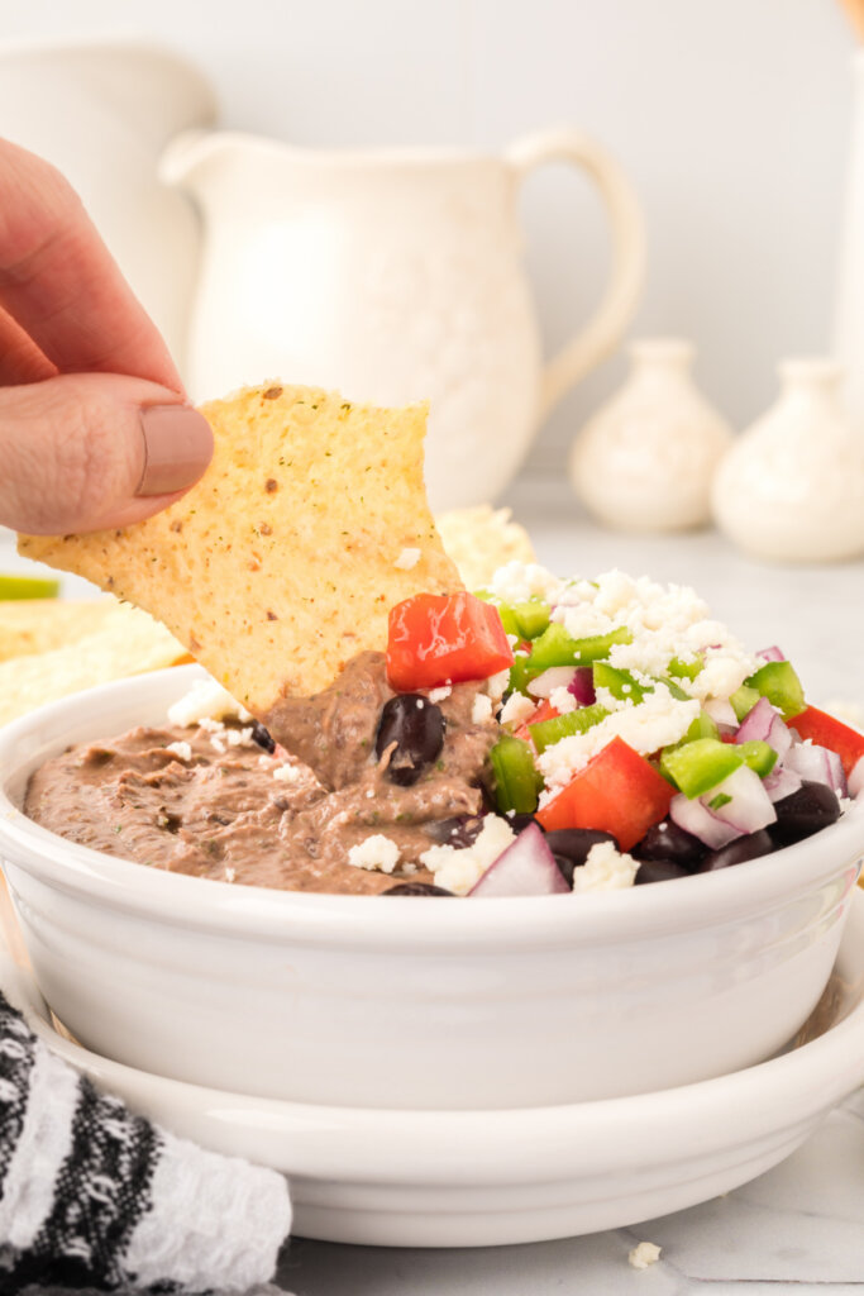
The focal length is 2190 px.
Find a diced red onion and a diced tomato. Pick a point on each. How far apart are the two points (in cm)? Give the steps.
Diced red onion: pixel (730, 814), depth ≈ 33.6 cm
Diced tomato: pixel (611, 796), depth ≈ 34.1 cm
Gap in the image plane ≈ 1.8 cm
Depth gap = 34.1 − 33.6 = 0.5 cm
Total distance = √(gap in the image plane² + depth gap²) = √(1.8² + 0.5²) = 1.9 cm
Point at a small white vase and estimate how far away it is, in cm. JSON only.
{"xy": [652, 446], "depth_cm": 85.4}
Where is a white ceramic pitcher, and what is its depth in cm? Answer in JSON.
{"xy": [394, 285], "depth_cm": 79.6}
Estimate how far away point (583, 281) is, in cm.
92.9
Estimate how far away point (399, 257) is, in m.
0.795
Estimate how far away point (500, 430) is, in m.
0.839
